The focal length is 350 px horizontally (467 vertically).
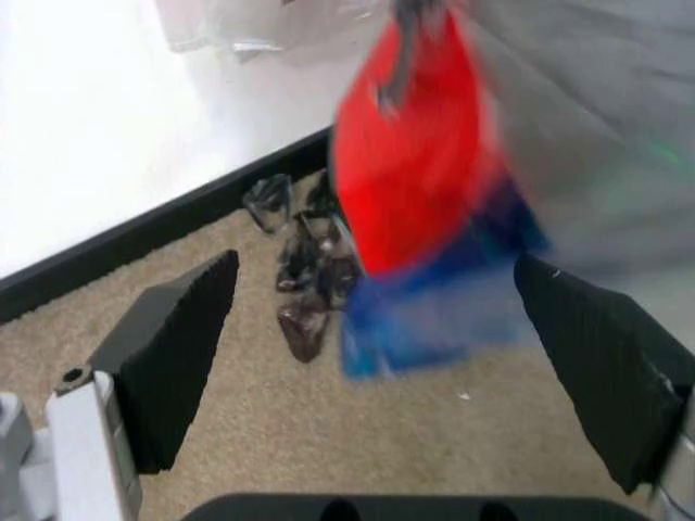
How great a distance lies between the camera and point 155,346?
0.078 metres

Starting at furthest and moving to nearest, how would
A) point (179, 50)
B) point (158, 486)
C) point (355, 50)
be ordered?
point (355, 50)
point (158, 486)
point (179, 50)

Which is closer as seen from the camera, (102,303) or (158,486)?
(158,486)

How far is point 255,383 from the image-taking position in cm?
39.2

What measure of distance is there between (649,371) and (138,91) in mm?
401

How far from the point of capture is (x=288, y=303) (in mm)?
430

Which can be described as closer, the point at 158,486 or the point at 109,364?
the point at 109,364

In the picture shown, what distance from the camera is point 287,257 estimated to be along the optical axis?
452 mm

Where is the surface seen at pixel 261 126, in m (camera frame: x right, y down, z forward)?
(-0.105, -0.124, 0.430)

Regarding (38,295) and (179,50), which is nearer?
(179,50)

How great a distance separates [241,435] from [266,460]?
3.4 cm

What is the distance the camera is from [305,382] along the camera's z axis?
0.394m

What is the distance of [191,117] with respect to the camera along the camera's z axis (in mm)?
379

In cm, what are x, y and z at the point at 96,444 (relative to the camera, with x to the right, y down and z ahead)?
(-4.3, 2.4, 6.0)

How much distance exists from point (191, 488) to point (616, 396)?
0.375 meters

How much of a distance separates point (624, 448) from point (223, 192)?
44.7 cm

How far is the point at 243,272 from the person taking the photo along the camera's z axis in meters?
0.447

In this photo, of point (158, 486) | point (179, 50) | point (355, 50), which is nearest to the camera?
point (179, 50)

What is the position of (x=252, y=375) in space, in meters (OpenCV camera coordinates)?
(-0.107, 0.098, 0.397)

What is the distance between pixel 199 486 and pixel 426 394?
249mm

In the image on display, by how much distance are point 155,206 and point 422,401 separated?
0.361 m

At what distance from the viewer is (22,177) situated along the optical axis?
33.3 cm

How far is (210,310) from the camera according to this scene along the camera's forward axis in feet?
0.339
